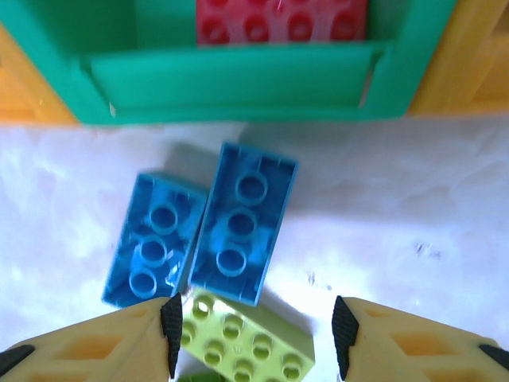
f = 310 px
In the depth comparison of the lime green brick @ column 248, row 344 and the red lego @ column 225, row 21, the closer one is the red lego.
At full length, the small blue lego @ column 250, row 192 measures close to 6.3 cm.
The breadth of the small blue lego @ column 250, row 192 is about 3.1 cm.
